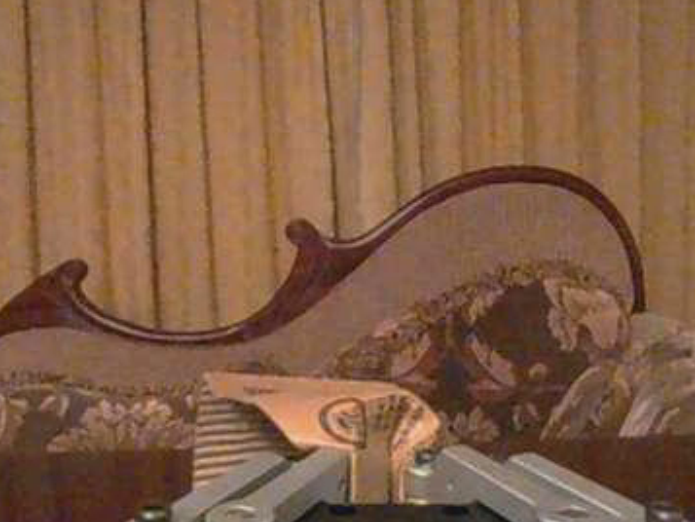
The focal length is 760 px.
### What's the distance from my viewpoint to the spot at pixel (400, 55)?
2.30 m.

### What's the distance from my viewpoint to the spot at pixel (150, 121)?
About 2.33 m from the camera.

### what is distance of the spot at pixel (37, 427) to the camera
The spot at pixel (37, 427) sits about 1.55 m away.

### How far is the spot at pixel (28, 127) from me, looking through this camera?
Depth: 2.33 m.

